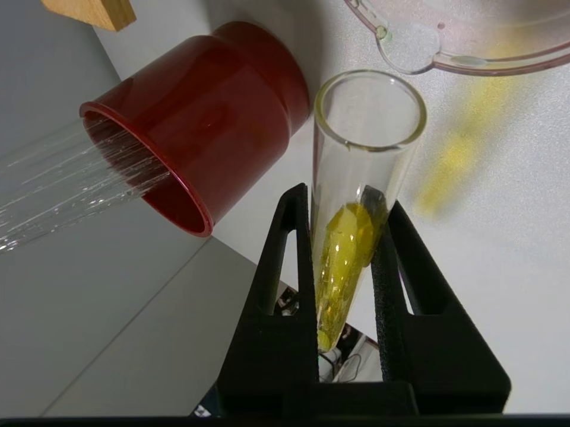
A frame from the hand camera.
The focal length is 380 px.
<question>Given point [436, 182] and the yellow glow at [465, 142], return the one farther from the camera.</question>
<answer>Point [436, 182].</answer>
<question>Where in the image do you see any container, and how far from the camera (in inches)?</question>
<answer>[500, 50], 5 inches</answer>
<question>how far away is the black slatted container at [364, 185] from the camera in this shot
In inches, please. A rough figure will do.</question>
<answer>I can't tell, because I don't see any black slatted container.</answer>
